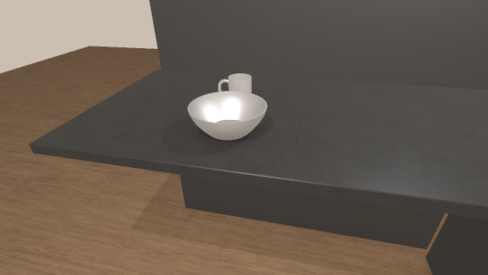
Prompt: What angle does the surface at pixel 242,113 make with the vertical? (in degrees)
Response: 40°

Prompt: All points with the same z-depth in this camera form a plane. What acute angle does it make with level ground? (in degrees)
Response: 59°

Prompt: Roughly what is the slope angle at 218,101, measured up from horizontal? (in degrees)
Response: 62°

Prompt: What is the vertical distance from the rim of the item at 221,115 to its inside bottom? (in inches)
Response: 2.6 in

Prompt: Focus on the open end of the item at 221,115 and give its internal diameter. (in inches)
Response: 7.5 in

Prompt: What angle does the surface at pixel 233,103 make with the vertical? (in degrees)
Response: 32°

